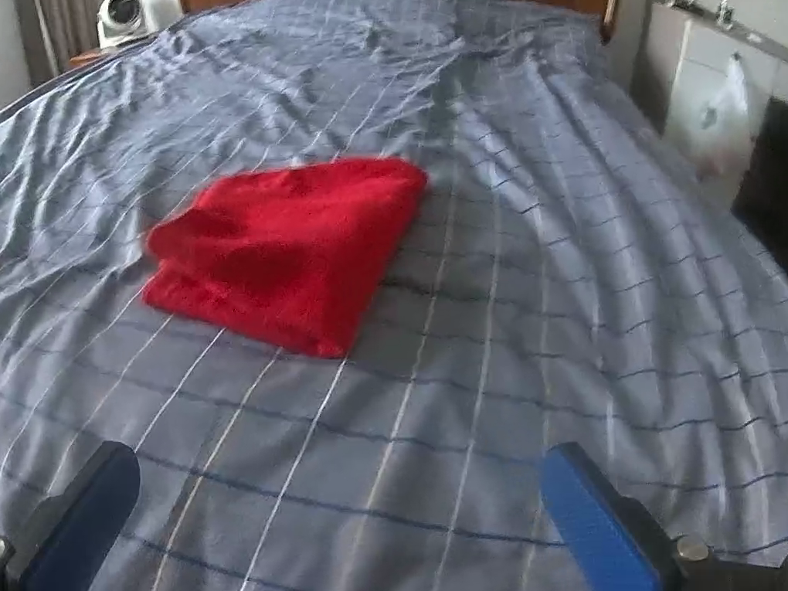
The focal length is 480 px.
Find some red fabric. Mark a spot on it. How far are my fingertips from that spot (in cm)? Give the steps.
Where the fingertips would meet: pixel (343, 437), depth ≈ 12.9 cm
Red fabric: pixel (273, 256), depth ≈ 35.2 cm
Forward = object depth - fingertip depth = 35.2 - 12.9 = 22.3 cm
Right of the fingertips ≈ -5.0 cm
Down from the fingertips ≈ -7.2 cm
Distance = √(forward² + right² + down²) = √(22.3² + (-5.0)² + (-7.2)²) = 24.0 cm
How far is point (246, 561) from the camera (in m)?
0.231
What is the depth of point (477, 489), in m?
0.258
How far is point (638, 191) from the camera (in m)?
0.499
